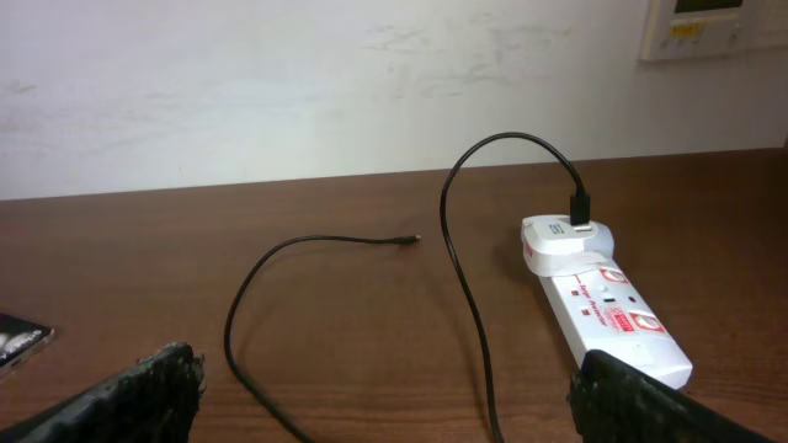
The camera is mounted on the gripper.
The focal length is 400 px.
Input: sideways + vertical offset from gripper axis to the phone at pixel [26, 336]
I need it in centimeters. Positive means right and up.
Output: -33.0, -17.3
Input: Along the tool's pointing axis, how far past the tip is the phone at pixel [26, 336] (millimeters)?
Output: 208
